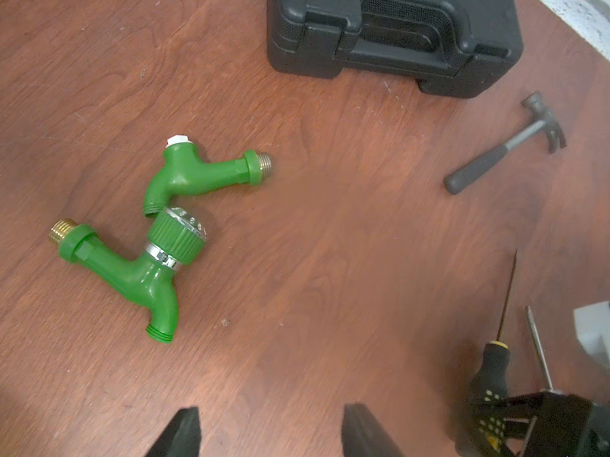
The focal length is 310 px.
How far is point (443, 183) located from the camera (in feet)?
1.10

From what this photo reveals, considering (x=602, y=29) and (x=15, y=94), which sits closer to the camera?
(x=15, y=94)

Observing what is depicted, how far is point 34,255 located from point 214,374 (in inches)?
6.23

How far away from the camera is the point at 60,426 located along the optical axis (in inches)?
7.71

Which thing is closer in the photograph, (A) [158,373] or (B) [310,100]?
(A) [158,373]

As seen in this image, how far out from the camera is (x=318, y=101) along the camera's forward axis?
310 millimetres

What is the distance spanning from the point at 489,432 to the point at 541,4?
50.3 cm

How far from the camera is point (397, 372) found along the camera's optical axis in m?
0.28

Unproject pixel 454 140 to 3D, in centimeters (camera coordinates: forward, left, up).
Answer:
(35.1, -15.8, 8.8)

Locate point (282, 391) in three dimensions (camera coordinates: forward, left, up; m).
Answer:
(0.245, 0.019, -0.121)

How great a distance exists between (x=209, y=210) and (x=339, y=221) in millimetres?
118

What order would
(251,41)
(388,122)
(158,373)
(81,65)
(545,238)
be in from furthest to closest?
(545,238) > (388,122) > (251,41) > (81,65) > (158,373)

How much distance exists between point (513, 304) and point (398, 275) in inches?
4.98

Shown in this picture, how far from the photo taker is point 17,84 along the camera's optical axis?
0.768 feet

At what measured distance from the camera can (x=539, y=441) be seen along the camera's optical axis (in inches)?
8.02

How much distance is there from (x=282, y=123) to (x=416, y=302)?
199 mm

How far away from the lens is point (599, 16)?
0.46 meters

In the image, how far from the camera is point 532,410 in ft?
0.76

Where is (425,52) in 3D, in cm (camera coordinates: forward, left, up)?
(30.5, -11.1, 15.3)

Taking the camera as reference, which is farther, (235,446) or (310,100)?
(310,100)

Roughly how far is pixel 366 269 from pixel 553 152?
27.7cm

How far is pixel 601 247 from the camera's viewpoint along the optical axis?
1.252ft

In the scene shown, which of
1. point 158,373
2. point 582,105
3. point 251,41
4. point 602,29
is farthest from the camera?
point 602,29
